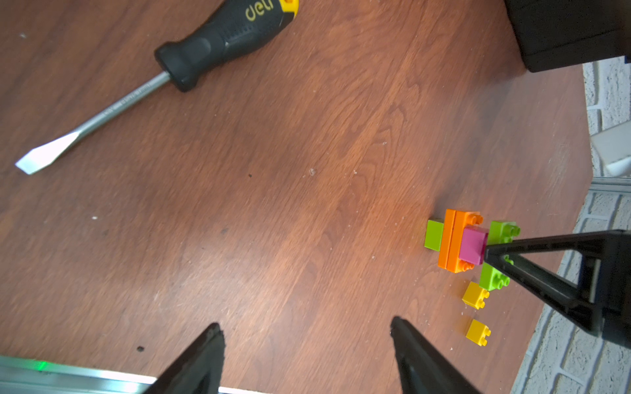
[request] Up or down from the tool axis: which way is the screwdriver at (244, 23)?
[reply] Up.
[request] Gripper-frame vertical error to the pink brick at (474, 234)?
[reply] Down 49 mm.
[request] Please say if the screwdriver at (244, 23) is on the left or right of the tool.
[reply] Left.
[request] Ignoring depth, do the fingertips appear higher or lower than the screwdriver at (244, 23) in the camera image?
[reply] Lower.
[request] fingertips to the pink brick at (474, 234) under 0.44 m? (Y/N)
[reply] Y.
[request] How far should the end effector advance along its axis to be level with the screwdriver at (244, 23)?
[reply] 86 mm.
